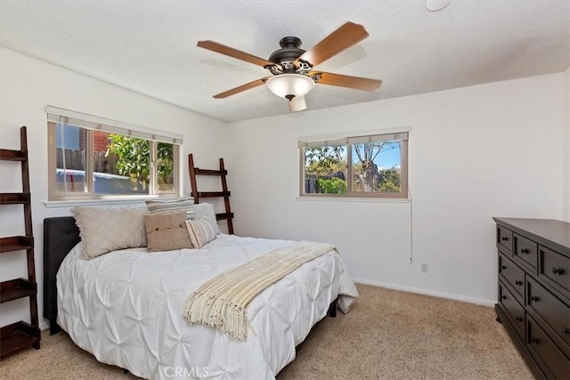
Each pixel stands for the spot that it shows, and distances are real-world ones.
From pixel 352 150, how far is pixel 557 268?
2522mm

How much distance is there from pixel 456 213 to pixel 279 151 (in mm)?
2381

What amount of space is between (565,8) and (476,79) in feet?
3.79

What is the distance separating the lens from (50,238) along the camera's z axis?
242 centimetres

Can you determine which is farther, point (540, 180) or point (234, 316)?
point (540, 180)

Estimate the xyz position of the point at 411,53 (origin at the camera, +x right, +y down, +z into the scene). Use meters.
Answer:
(1.03, -1.10, 2.36)

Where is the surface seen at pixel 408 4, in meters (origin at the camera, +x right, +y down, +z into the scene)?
(0.73, -1.10, 1.72)

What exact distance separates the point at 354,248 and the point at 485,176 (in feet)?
5.44

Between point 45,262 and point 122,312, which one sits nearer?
point 122,312

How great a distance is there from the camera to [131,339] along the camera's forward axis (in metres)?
1.82

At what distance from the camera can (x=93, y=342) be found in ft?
6.60

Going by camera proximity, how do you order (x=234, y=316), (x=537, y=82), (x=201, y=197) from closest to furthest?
(x=234, y=316), (x=537, y=82), (x=201, y=197)

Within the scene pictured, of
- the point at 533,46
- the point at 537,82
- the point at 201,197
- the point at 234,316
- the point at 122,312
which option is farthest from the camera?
the point at 201,197

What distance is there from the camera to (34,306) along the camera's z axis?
2.21m

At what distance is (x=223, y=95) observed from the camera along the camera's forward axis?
2436mm

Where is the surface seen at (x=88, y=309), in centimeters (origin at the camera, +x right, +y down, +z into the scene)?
(-140, 85, 207)

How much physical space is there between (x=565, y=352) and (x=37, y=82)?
13.4ft

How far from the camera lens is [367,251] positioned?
3656mm

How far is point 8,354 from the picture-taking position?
6.65 feet

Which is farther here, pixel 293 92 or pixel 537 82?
pixel 537 82

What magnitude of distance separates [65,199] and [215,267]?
5.89ft

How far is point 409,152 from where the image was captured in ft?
11.2

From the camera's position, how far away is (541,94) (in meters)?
2.79
